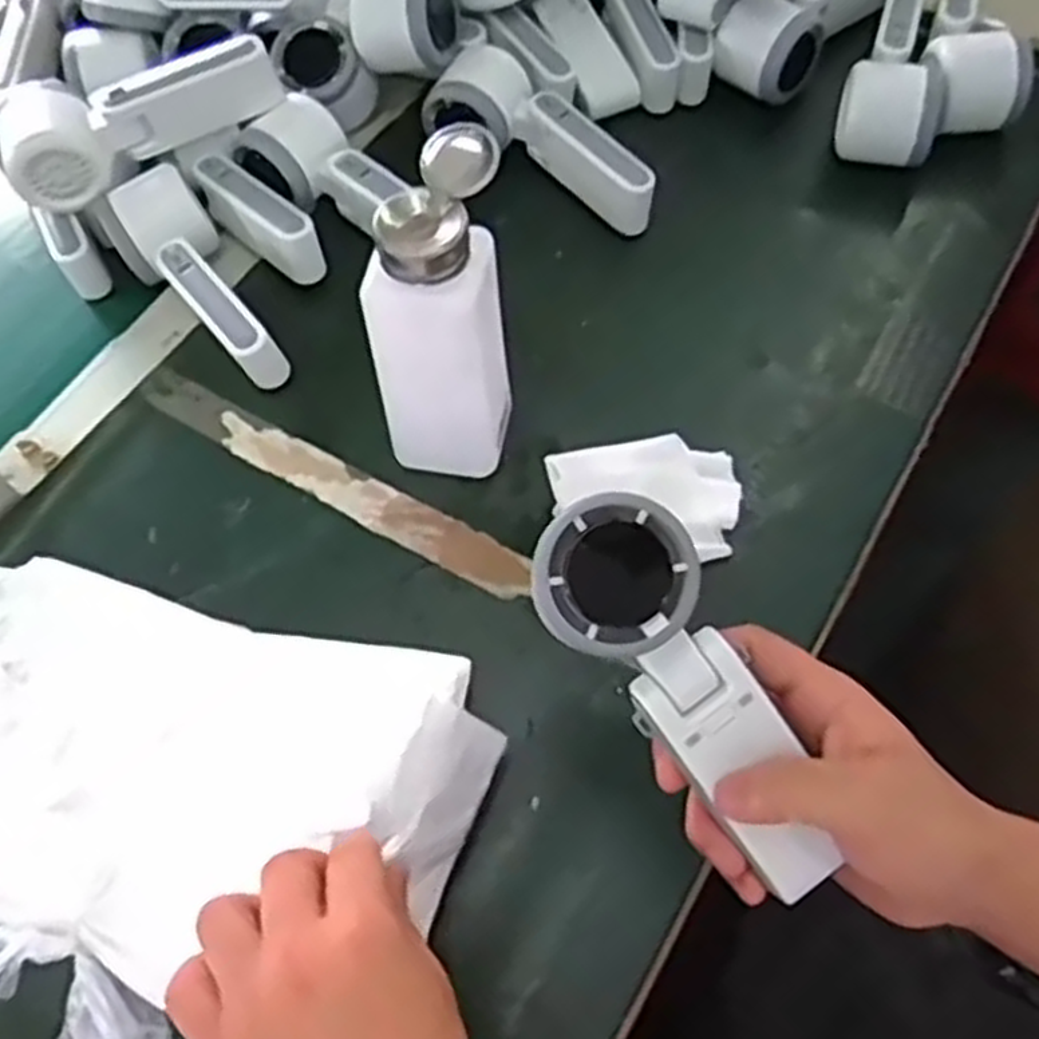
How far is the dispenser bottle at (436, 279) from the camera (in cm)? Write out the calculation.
Edges: (445, 126), (461, 477)
True size ≈ 17.2 cm
Size in the image = sqrt((461 - 445)^2 + (477 - 126)^2) = 351 px
Focal length ≈ 1000 px
Depth = focal length * true size / size in the image = 1000 * 17.2 / 351 = 49.0 cm
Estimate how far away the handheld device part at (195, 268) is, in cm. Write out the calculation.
Edges: (134, 177), (277, 388)
True size ≈ 15.3 cm
Size in the image = sqrt((277 - 134)^2 + (388 - 177)^2) = 255 px
Depth = focal length * true size / size in the image = 1000 * 15.3 / 255 = 60.0 cm
